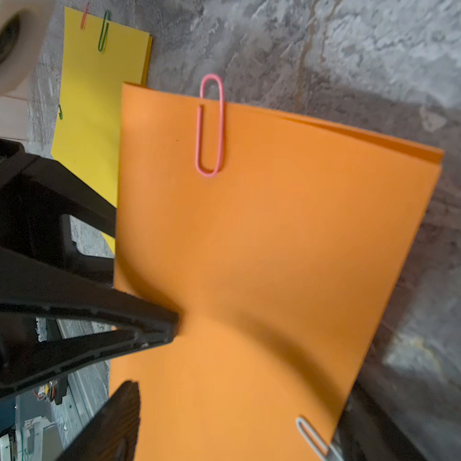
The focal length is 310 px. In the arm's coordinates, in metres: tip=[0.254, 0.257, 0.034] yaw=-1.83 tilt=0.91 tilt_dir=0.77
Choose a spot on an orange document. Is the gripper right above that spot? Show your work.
Orange document: at (269, 248)
Going straight down, the gripper lands at: (279, 378)
Error right in the picture ~ 0.000 m
Error up in the picture ~ 0.042 m
Picture right, in the arm's axes = (cos(yaw), sin(yaw)) = (cos(-1.83), sin(-1.83)) = (-0.256, -0.967)
Picture up, in the arm's axes = (-sin(yaw), cos(yaw)) = (0.967, -0.256)
Move = error right * picture right + error up * picture up = 0.000 * (-0.256, -0.967) + 0.042 * (0.967, -0.256) = (0.041, -0.011) m
New position = tip + move = (0.254, 0.257) + (0.041, -0.011) = (0.295, 0.246) m
Length of the move = sqrt(0.041**2 + (-0.011)**2) = 0.042 m
Lined up (within 0.02 m)? 0.042 >= 0.02, so no
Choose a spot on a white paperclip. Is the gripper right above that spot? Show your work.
White paperclip: at (318, 445)
Going straight down, the gripper lands at: (279, 378)
Error right in the picture ~ 0.012 m
Error up in the picture ~ -0.019 m
Picture right, in the arm's axes = (cos(yaw), sin(yaw)) = (cos(-1.83), sin(-1.83)) = (-0.256, -0.967)
Picture up, in the arm's axes = (-sin(yaw), cos(yaw)) = (0.967, -0.256)
Move = error right * picture right + error up * picture up = 0.012 * (-0.256, -0.967) + (-0.019) * (0.967, -0.256) = (-0.021, -0.007) m
New position = tip + move = (0.254, 0.257) + (-0.021, -0.007) = (0.233, 0.250) m
Length of the move = sqrt((-0.021)**2 + (-0.007)**2) = 0.022 m
Lined up (within 0.02 m)? 0.022 >= 0.02, so no
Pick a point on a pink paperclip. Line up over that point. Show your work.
Pink paperclip: at (208, 175)
Going straight down, the gripper lands at: (279, 378)
Error right in the picture ~ -0.018 m
Error up in the picture ~ 0.065 m
Picture right, in the arm's axes = (cos(yaw), sin(yaw)) = (cos(-1.83), sin(-1.83)) = (-0.256, -0.967)
Picture up, in the arm's axes = (-sin(yaw), cos(yaw)) = (0.967, -0.256)
Move = error right * picture right + error up * picture up = -0.018 * (-0.256, -0.967) + 0.065 * (0.967, -0.256) = (0.067, 0.001) m
New position = tip + move = (0.254, 0.257) + (0.067, 0.001) = (0.321, 0.258) m
Length of the move = sqrt(0.067**2 + 0.001**2) = 0.067 m
Lined up already (within 0.02 m)? 0.067 >= 0.02, so no
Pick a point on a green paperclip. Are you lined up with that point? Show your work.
Green paperclip: at (105, 24)
Going straight down, the gripper lands at: (279, 378)
Error right in the picture ~ -0.178 m
Error up in the picture ~ 0.185 m
Picture right, in the arm's axes = (cos(yaw), sin(yaw)) = (cos(-1.83), sin(-1.83)) = (-0.256, -0.967)
Picture up, in the arm's axes = (-sin(yaw), cos(yaw)) = (0.967, -0.256)
Move = error right * picture right + error up * picture up = -0.178 * (-0.256, -0.967) + 0.185 * (0.967, -0.256) = (0.224, 0.125) m
New position = tip + move = (0.254, 0.257) + (0.224, 0.125) = (0.478, 0.382) m
Length of the move = sqrt(0.224**2 + 0.125**2) = 0.257 m
Lined up (within 0.02 m)? 0.257 >= 0.02, so no
